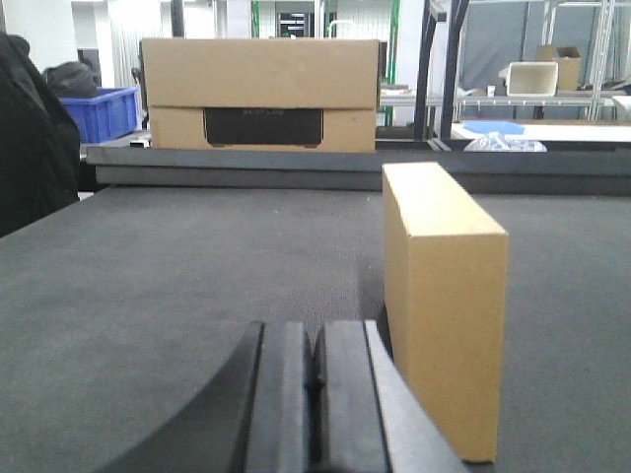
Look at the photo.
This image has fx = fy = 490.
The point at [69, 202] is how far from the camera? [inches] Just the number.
46.2

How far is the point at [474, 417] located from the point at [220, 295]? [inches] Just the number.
12.2

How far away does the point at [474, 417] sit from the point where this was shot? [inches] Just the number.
11.9

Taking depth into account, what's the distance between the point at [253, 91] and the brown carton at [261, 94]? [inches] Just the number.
0.7

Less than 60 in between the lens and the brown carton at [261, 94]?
Yes

